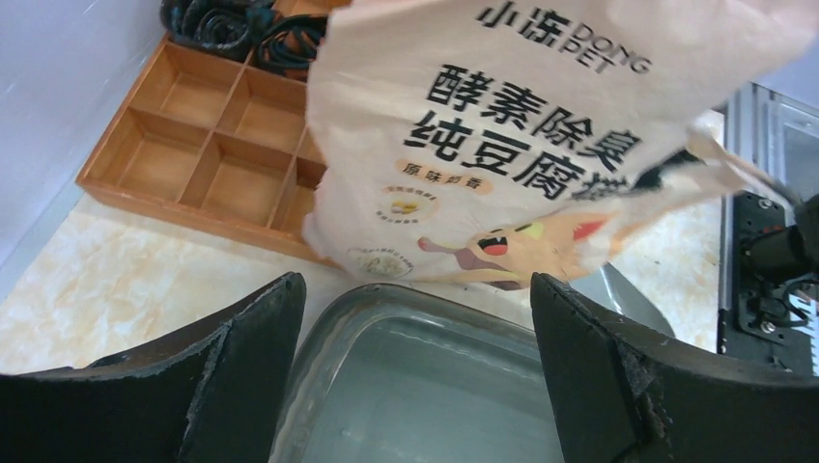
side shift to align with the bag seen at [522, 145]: right 48 mm
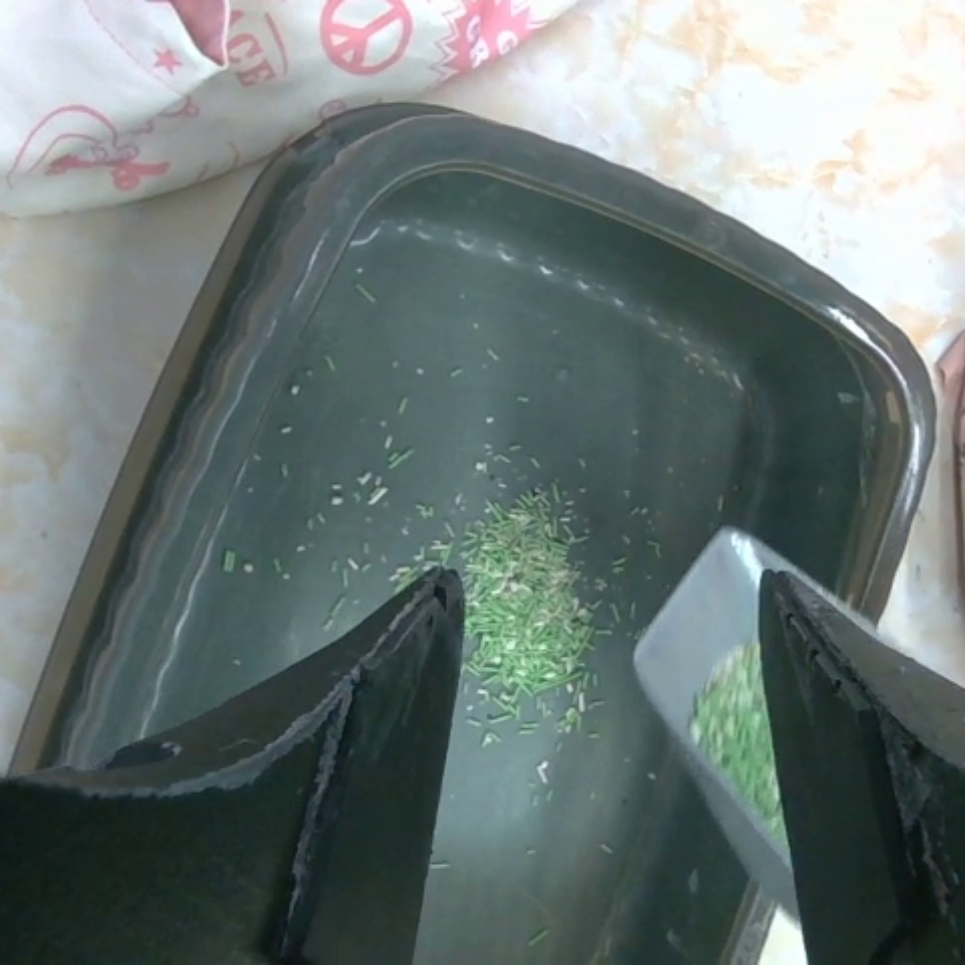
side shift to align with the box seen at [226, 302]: left 111 mm
